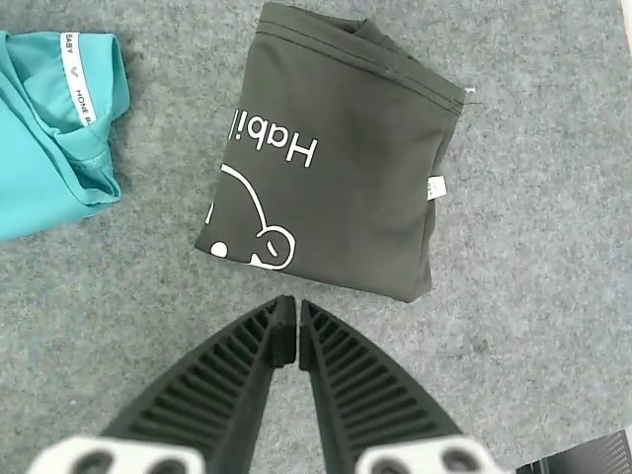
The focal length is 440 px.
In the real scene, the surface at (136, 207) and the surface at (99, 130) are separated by 5.1 cm, point to point.
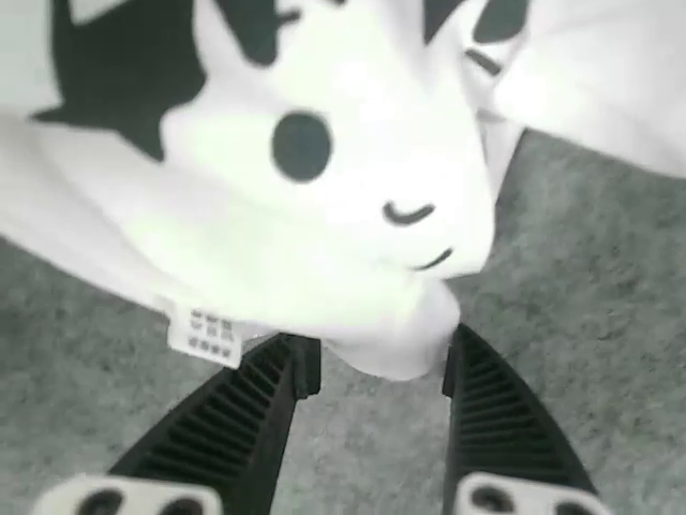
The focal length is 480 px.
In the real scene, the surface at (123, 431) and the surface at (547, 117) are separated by 16.7 cm, point to point.
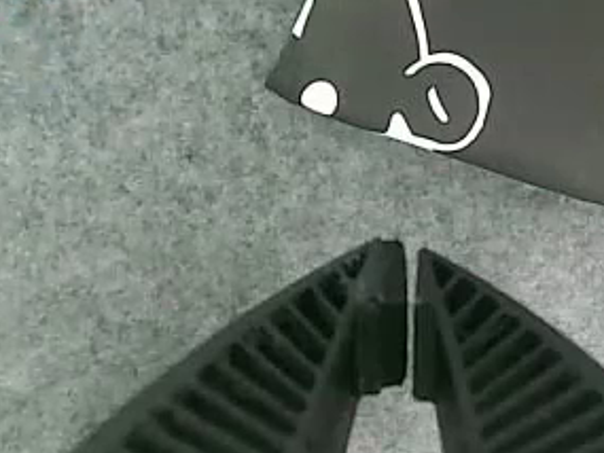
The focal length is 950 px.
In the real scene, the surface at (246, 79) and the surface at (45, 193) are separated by 6.3 cm, point to point.
